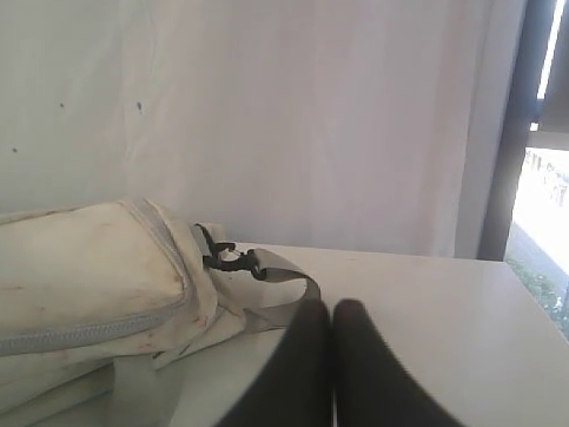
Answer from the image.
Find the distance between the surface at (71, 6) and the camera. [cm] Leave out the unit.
71.5
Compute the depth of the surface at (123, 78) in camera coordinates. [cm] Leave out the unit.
74.5
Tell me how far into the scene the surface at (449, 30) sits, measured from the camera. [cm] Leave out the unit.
72.3
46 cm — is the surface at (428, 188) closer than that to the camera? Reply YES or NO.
NO
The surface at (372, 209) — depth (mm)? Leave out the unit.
811
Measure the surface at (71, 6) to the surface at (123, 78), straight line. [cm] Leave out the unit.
9.9
